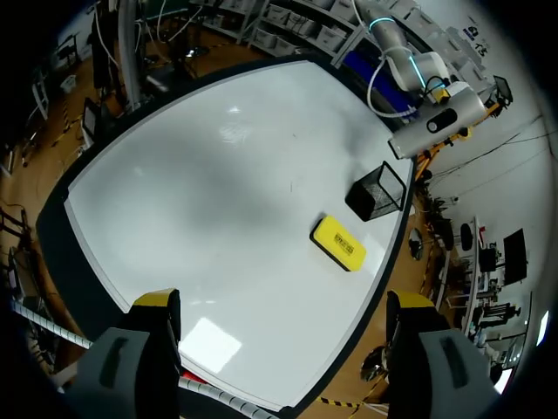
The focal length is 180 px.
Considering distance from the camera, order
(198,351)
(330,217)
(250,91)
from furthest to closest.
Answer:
(250,91) > (330,217) > (198,351)

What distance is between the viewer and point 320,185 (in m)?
0.35

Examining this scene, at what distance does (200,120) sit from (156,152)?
4.15 inches

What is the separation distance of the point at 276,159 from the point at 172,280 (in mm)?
271

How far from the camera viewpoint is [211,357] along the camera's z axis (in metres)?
0.19

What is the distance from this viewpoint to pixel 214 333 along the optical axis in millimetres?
208

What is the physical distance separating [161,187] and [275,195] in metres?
0.19

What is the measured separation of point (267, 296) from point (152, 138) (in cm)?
33.9

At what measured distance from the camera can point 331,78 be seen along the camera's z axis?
21.51 inches

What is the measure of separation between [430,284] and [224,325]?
8.310ft

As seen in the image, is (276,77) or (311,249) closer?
(311,249)

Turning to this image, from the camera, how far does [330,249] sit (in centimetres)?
29.1

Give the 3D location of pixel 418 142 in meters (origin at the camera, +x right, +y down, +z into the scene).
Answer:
(0.209, -0.109, 0.212)

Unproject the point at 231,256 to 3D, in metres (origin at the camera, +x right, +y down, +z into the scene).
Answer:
(-0.075, 0.062, 0.254)

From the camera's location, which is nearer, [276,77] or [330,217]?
[330,217]

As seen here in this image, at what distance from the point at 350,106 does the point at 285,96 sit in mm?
247

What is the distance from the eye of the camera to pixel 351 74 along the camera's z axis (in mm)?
1332

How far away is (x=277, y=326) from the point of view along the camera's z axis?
24.5 centimetres

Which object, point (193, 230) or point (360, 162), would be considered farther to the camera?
point (360, 162)

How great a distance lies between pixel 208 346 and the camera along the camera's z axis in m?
0.20

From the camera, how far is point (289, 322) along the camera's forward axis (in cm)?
25.4

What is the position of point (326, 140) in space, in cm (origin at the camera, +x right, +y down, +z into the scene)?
(10.2, -17.4, 40.4)

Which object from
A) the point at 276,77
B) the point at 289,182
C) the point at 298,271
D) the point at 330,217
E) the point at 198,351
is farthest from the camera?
the point at 276,77
